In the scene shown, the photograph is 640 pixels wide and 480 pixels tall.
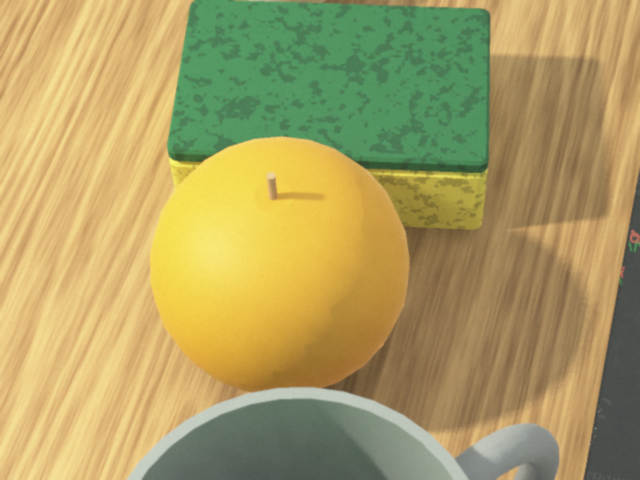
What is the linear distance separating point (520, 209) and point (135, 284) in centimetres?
13.2

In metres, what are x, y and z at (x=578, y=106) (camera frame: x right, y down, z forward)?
(0.092, -0.048, 0.518)

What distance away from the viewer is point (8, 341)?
47.1 centimetres

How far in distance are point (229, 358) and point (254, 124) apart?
8.9cm

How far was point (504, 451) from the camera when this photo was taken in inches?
13.87

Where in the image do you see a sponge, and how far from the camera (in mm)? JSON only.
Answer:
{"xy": [345, 94], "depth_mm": 474}

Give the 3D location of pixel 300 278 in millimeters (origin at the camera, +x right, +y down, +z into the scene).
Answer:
(-5, 11, 404)

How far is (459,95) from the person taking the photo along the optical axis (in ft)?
1.551

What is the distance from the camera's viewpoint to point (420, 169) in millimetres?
462

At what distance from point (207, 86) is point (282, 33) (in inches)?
1.31

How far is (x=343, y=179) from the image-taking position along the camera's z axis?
420 mm

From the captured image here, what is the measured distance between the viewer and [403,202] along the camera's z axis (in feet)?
1.567

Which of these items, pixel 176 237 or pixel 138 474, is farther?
pixel 176 237

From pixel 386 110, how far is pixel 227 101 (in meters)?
0.052

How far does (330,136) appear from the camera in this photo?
0.465 metres

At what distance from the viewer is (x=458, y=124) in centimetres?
46.6

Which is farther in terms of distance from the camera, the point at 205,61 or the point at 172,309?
the point at 205,61

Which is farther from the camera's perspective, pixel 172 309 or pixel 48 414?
pixel 48 414
